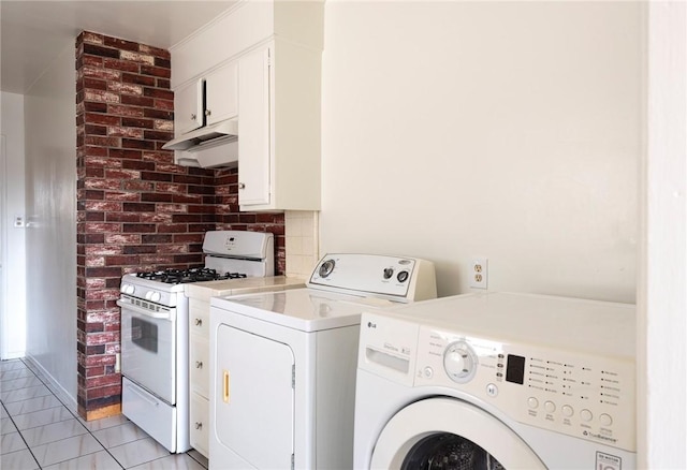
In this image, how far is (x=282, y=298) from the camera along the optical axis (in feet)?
6.58

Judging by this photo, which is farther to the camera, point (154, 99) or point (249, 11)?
point (154, 99)

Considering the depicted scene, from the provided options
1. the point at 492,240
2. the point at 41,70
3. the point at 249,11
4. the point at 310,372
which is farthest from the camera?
the point at 41,70

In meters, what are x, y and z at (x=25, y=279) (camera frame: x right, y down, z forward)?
(-3.08, 0.43, 4.52)

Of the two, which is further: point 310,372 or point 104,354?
point 104,354

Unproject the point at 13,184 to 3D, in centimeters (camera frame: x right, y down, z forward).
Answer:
(-315, -49, 446)

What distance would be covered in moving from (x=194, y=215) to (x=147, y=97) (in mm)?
861

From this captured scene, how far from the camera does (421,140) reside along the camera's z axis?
2.07 meters

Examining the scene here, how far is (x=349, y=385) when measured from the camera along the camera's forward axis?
5.28 feet

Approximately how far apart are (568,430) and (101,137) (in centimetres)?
305

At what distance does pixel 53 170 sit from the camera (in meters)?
3.60

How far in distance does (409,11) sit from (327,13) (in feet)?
2.08

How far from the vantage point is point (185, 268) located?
3346mm

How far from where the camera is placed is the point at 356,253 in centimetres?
226

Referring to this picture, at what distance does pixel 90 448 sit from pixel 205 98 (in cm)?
214

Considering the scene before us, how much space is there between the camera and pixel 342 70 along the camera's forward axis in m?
2.48

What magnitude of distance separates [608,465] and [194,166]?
10.2 ft

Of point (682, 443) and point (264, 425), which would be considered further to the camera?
point (264, 425)

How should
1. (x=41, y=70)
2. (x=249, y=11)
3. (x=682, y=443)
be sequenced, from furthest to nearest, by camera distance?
(x=41, y=70), (x=249, y=11), (x=682, y=443)

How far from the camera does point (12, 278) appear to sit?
4461mm

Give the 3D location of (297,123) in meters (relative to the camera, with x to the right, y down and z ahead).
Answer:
(-0.25, -0.60, 2.53)

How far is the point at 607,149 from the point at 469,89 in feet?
1.97

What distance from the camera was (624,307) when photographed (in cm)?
132
